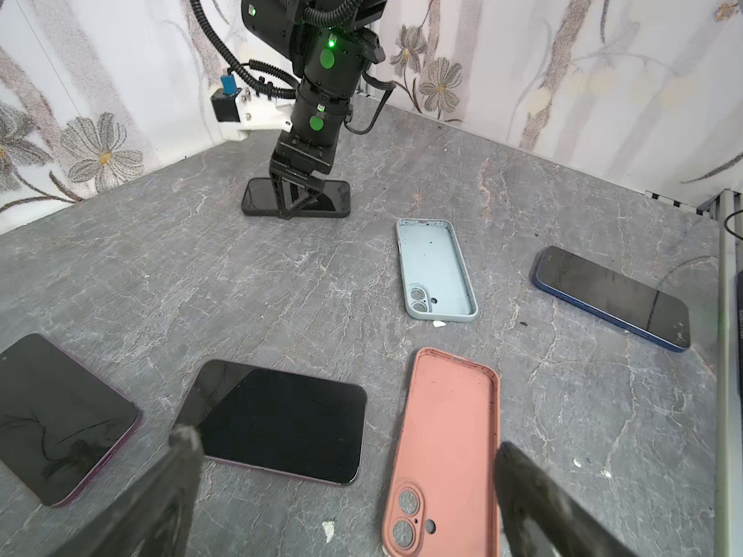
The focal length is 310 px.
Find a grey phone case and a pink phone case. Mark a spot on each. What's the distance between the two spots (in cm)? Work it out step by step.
Grey phone case: pixel (437, 291), depth ~ 34.4 cm
Pink phone case: pixel (440, 500), depth ~ 22.0 cm
Offset in the image plane ~ 13.7 cm
Depth offset = 34.4 - 22.0 = 12.4 cm
Straight-line distance = sqrt(offset in the image plane**2 + depth offset**2) = sqrt(13.7**2 + 12.4**2) = 18.5 cm
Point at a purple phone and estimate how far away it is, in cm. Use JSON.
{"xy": [50, 418], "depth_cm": 24.2}
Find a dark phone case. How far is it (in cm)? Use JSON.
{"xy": [549, 288], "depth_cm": 34.6}
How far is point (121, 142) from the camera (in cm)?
48.0
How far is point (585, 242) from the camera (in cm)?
41.1
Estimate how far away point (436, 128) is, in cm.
62.1
